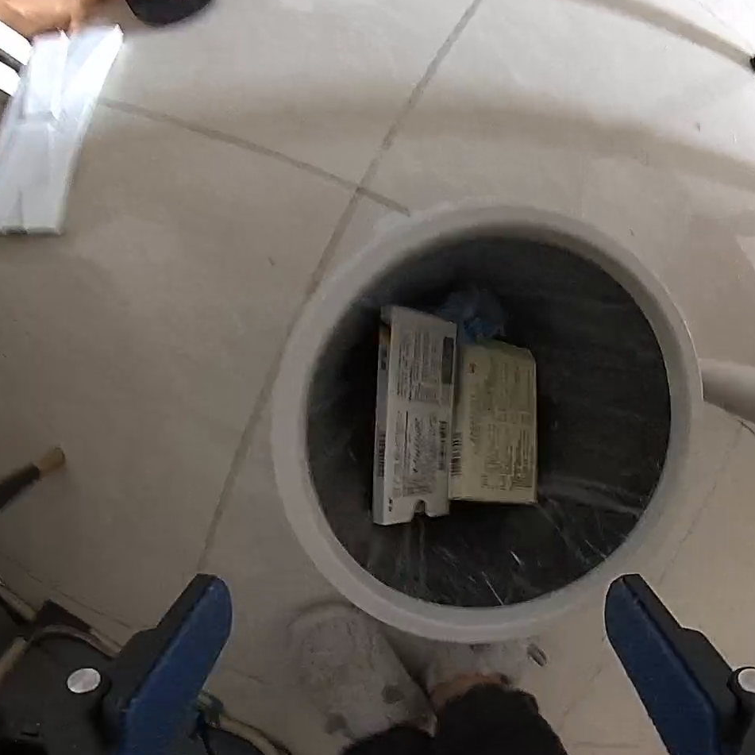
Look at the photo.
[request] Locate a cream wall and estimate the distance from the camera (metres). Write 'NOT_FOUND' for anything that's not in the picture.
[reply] NOT_FOUND
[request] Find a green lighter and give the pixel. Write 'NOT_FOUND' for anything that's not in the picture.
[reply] NOT_FOUND
[request] depth of the round white-rimmed trash bin at (285, 417)
Measure in metres. Write 'NOT_FOUND' for anything that's not in the picture.
[reply] 0.237 metres.
[request] How far does the cream box at (495, 433) extend at its longest (metres)? Write 'NOT_FOUND' for anything that's not in the picture.
[reply] 0.130 metres.
[request] Can the camera see the white medicine box right now?
[reply] Yes.
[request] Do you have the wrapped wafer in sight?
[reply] No.
